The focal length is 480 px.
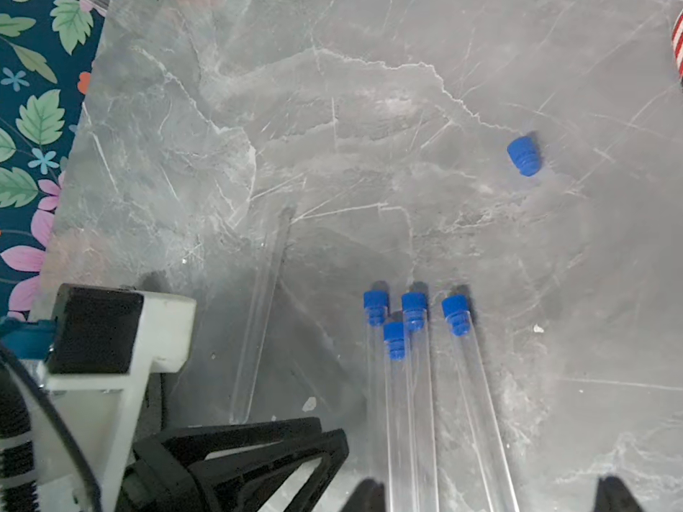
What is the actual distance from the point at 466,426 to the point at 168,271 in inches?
13.82

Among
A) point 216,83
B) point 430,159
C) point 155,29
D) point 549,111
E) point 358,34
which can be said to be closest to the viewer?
point 549,111

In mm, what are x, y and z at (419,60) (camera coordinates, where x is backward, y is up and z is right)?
(-361, 140, 60)

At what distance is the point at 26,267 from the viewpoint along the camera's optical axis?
2.555ft

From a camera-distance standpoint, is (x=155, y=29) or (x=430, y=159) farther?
(x=155, y=29)

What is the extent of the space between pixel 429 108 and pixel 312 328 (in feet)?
0.567

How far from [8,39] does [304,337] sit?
66.0 centimetres

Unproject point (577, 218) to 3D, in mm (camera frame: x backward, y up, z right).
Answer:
(-249, 20, 132)

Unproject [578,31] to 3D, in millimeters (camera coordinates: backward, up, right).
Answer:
(-271, 133, 147)

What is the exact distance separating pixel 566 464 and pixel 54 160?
79.5 centimetres

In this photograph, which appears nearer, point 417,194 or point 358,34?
point 417,194

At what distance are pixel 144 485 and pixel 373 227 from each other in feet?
0.631

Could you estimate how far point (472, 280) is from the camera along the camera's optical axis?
11.39 inches

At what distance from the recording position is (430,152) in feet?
1.094

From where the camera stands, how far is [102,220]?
25.47 inches

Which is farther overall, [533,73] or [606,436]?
[533,73]

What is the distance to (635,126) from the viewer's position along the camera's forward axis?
0.771ft

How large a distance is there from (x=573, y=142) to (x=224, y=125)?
365mm

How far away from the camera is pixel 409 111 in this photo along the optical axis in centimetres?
35.5

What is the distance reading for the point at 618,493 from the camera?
0.079m

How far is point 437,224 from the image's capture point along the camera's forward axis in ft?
1.039

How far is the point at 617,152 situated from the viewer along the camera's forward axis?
239 millimetres

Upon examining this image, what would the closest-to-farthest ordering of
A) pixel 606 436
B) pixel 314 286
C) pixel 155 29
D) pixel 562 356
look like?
pixel 606 436 → pixel 562 356 → pixel 314 286 → pixel 155 29
